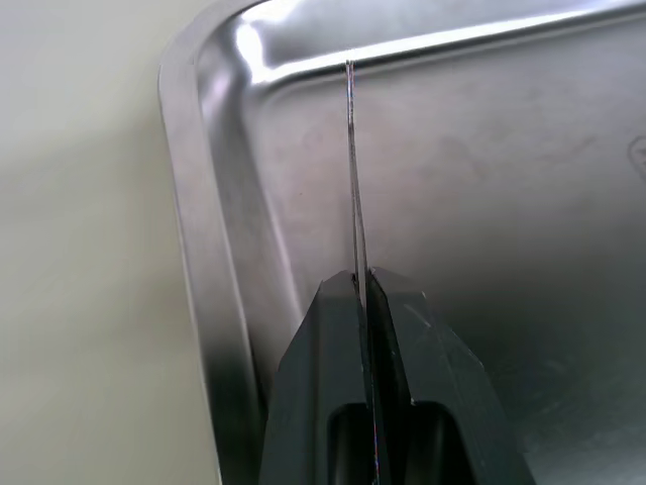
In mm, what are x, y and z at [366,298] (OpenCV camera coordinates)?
(10, 13, 88)

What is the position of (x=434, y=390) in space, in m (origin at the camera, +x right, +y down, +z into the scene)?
(0.017, 0.023, 0.060)

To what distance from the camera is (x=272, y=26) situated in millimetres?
139

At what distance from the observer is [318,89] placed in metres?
0.146

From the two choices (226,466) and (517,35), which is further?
(517,35)

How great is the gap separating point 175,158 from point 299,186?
0.039 meters

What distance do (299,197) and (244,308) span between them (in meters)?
0.044

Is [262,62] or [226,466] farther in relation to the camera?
[262,62]

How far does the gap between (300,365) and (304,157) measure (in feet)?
0.274

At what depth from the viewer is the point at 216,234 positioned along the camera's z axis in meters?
0.096

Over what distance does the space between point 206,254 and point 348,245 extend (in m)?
0.040

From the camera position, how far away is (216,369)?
8.2cm

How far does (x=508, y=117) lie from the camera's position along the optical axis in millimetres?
139

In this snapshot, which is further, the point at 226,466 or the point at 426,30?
the point at 426,30

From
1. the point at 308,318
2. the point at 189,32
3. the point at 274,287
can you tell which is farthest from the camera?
the point at 189,32

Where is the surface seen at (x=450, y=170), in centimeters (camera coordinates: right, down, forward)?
(4.1, -2.3, 12.9)

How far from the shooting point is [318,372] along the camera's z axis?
63 mm

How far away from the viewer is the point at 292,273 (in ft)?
0.352

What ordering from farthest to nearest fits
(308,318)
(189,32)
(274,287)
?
(189,32), (274,287), (308,318)

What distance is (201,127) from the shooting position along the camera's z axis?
112 millimetres

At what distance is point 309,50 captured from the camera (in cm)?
14.7

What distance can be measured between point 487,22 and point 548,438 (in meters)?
0.149
